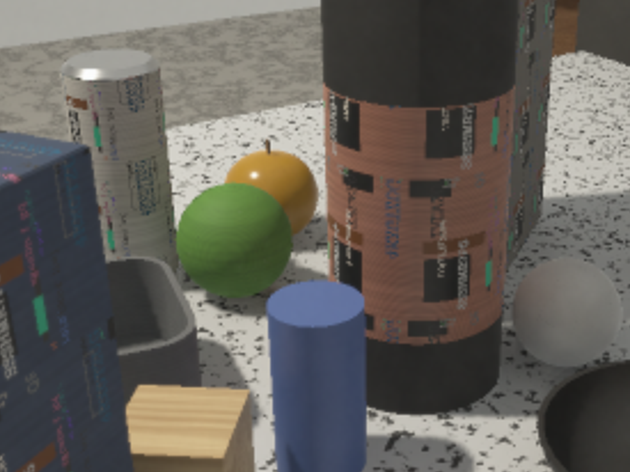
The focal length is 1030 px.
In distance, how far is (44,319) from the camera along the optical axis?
0.30 metres

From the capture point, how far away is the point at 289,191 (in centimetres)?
65.4

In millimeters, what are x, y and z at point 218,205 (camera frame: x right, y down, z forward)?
(-52, -17, 581)

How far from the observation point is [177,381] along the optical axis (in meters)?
0.48

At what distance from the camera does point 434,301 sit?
1.539ft

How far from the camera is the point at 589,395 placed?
1.524ft

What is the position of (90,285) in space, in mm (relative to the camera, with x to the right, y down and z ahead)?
(-67, 15, 320)

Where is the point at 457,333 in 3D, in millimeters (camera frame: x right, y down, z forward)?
(67, 46, 479)

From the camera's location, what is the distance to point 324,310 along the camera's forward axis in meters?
0.43

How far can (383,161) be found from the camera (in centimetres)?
44.5

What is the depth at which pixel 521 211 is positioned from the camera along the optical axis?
25.31 inches

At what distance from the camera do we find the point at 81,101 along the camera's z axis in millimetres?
577
